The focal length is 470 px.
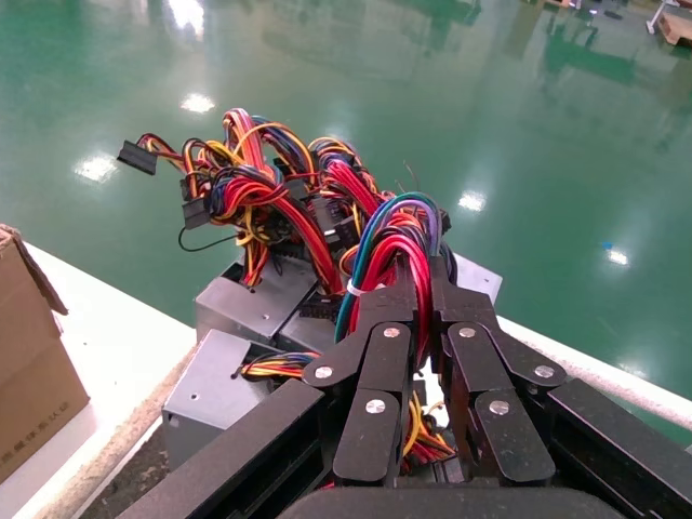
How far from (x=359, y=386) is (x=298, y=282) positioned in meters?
0.251

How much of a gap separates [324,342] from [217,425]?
82 mm

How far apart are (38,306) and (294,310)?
25.3 centimetres

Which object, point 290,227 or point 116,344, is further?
point 116,344

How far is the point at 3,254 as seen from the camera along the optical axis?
0.387m

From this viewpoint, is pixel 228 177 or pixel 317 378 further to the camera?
pixel 228 177

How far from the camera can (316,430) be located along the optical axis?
0.094 meters

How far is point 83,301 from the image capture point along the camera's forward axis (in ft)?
2.094

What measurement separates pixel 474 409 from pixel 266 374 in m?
0.216

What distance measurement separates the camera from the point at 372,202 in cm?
29.3

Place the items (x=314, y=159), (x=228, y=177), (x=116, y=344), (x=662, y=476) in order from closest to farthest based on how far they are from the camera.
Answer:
(x=662, y=476) < (x=228, y=177) < (x=314, y=159) < (x=116, y=344)

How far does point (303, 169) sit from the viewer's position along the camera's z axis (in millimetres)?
385

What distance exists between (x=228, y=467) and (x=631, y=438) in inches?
2.70

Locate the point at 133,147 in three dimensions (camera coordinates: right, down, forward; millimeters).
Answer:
(-123, -65, 288)

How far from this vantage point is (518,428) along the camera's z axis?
0.262 feet

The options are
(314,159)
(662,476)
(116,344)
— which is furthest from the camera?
(116,344)

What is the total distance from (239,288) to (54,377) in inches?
10.89

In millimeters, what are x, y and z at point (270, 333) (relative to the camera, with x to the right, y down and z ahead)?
(-48, 48, 310)

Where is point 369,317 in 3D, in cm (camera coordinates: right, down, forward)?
(0.6, 1.5, 12.5)

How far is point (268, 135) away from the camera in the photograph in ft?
1.246

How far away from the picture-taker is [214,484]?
0.247ft

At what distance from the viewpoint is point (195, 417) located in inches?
10.75

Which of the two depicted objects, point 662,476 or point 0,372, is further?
point 0,372
